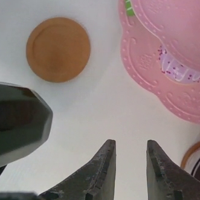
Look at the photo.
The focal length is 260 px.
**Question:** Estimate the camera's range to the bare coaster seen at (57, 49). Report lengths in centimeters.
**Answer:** 35.3 cm

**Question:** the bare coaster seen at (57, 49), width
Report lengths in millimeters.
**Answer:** 90 mm

